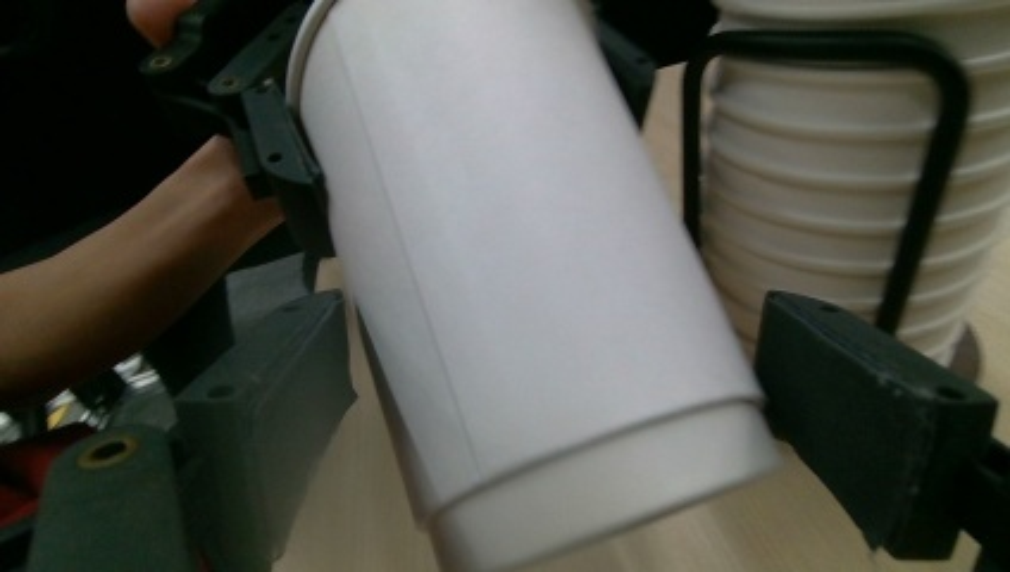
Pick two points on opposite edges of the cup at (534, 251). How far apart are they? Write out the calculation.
Real size ≈ 5.5 cm
Edge pixels: (354, 305), (672, 211)
Apparent size = √((672 - 354)² + (305 - 211)²) = 332 px
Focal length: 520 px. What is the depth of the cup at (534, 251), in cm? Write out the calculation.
Distance from the camera = focal length · real size / apparent size = 520 · 5.5 / 332 = 8.6 cm
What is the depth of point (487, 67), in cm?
9.6
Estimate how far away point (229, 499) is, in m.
0.06
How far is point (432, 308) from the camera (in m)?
0.09
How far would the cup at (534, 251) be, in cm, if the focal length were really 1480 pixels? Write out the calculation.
Distance from the camera = focal length · real size / apparent size = 1480 · 5.5 / 332 = 24.5 cm
